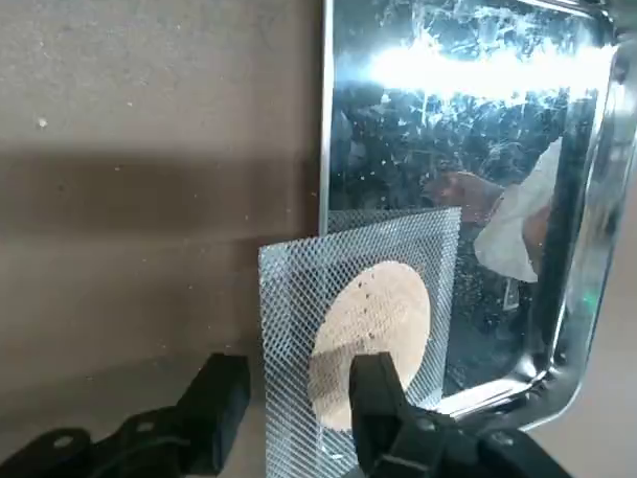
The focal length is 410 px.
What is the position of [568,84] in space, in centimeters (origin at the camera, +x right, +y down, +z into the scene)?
(14.0, -8.7, 22.3)

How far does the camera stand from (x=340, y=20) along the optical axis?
0.527ft

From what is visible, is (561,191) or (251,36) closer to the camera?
(251,36)

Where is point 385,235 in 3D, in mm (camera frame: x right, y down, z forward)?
(30, -1, 184)

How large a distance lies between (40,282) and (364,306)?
12.3 centimetres

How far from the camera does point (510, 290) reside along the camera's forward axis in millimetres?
247

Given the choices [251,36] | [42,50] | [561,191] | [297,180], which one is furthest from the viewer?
[561,191]

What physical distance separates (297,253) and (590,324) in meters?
0.222

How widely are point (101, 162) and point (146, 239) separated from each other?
3.0 cm

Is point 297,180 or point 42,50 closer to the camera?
point 42,50

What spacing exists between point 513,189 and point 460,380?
0.120m

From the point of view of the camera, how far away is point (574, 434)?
32.7 cm

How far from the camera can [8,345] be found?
0.140m

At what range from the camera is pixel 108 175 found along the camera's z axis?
140mm

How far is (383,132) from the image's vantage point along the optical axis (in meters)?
0.181

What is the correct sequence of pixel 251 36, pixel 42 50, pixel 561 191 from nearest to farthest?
pixel 42 50
pixel 251 36
pixel 561 191

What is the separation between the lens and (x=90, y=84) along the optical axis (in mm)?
132

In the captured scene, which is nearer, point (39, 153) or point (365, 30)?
point (39, 153)

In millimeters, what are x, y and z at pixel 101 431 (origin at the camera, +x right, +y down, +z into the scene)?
(-86, 77, 161)

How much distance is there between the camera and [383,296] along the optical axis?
0.185 metres

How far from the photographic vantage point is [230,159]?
15.6cm

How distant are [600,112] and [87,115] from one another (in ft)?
0.876

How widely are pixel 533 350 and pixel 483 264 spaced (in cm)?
9.3
